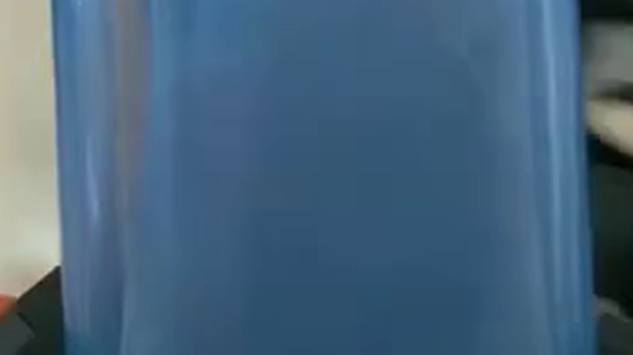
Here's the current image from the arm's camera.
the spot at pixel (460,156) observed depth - 6.4 centimeters
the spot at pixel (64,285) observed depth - 6.4 centimeters
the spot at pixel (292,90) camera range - 6.3 centimeters
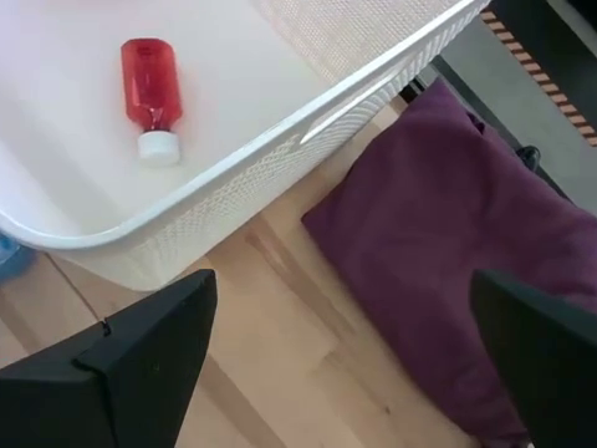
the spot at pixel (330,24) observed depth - 36.4 centimeters
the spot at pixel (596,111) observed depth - 176.7 centimeters
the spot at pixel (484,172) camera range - 31.4 centimeters
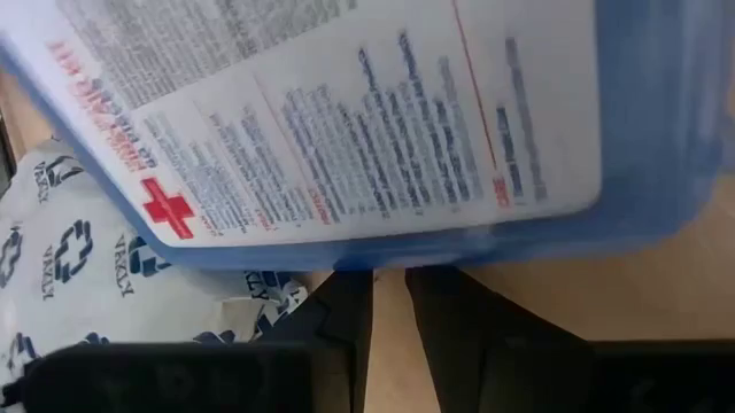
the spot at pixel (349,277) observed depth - 8.4 centimeters
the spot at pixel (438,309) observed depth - 8.4 centimeters
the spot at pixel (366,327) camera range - 8.2 centimeters
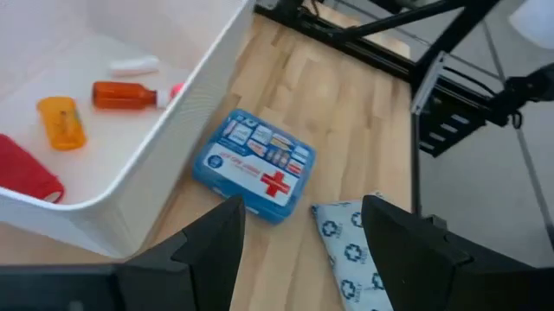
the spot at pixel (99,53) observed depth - 46.0 centimeters
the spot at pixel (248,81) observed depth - 54.9 centimeters
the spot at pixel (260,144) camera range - 42.8 centimeters
